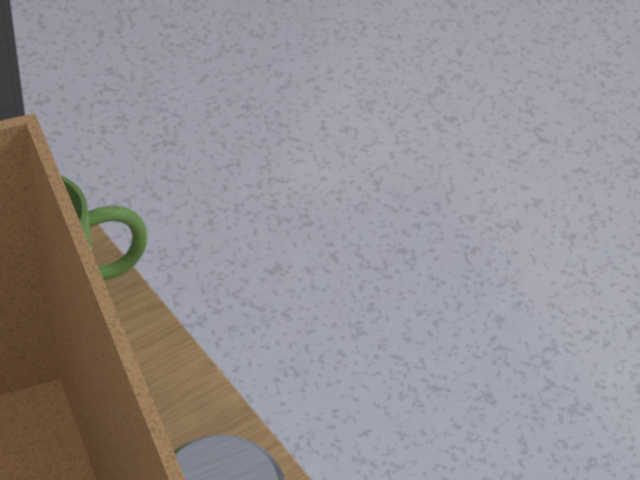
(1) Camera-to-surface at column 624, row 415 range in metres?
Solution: 2.0 m
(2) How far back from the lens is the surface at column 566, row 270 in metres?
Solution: 2.2 m
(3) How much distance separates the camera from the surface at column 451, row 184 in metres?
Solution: 2.3 m
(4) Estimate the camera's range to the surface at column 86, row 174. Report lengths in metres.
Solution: 2.3 m
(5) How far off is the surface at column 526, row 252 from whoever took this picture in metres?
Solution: 2.2 m
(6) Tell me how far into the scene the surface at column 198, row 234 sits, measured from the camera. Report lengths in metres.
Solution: 2.2 m
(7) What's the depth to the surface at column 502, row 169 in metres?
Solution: 2.3 m
